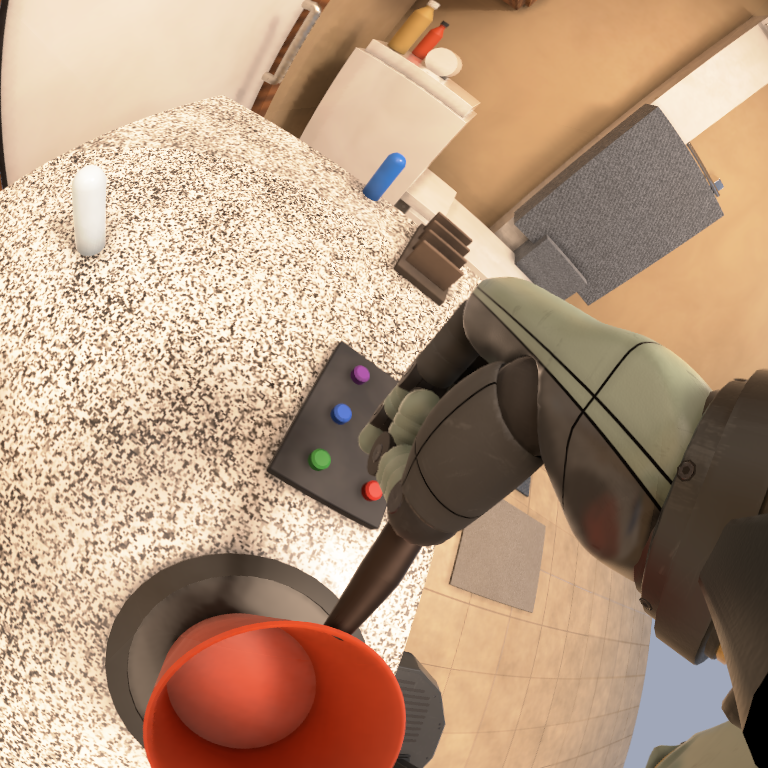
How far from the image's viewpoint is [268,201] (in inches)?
14.52

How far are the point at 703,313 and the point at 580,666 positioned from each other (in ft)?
7.41

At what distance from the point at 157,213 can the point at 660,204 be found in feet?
5.49

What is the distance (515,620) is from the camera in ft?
4.51

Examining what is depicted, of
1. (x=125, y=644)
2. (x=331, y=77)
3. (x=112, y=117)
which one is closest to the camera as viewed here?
(x=125, y=644)

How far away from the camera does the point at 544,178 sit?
1370mm

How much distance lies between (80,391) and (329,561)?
22.5cm

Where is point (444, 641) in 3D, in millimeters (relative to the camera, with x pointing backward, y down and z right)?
(-1148, 1025, 241)

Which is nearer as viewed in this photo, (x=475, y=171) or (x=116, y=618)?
(x=116, y=618)

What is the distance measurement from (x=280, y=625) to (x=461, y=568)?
142.5 cm

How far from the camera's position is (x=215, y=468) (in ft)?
0.76

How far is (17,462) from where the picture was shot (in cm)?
14.3

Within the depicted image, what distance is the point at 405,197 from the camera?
1.14m

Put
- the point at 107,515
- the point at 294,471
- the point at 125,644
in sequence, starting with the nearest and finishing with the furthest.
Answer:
the point at 125,644 < the point at 107,515 < the point at 294,471

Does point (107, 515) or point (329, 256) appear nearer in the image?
point (107, 515)

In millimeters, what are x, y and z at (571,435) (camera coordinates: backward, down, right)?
(-68, 11, 40)

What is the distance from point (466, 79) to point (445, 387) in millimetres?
1683

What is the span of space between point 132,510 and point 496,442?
227 mm

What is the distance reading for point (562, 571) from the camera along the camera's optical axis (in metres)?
1.70

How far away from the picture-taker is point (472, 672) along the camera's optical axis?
1137mm

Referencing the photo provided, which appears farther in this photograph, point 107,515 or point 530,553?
point 530,553

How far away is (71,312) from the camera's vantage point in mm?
201

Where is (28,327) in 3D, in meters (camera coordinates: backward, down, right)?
(-0.174, -0.043, -0.274)
